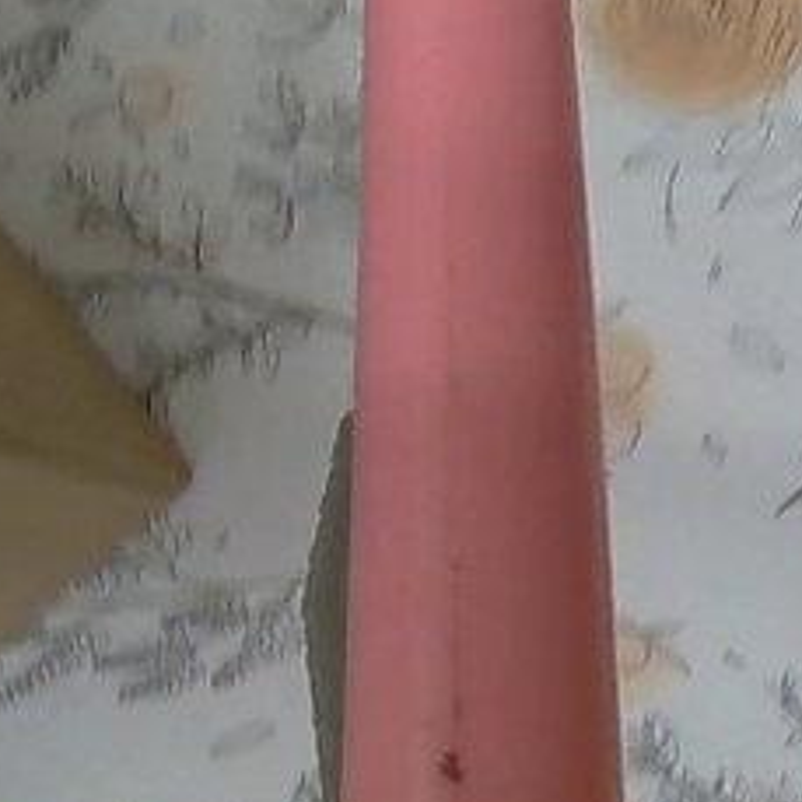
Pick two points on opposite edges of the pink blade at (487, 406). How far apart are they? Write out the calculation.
Physical size ≈ 1.2 cm
Edge pixels: (358, 406), (597, 406)
Size in the image = 597 - 358 = 239 px
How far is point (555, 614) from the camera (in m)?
0.065
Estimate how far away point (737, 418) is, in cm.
22.6
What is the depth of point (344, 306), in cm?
23.3
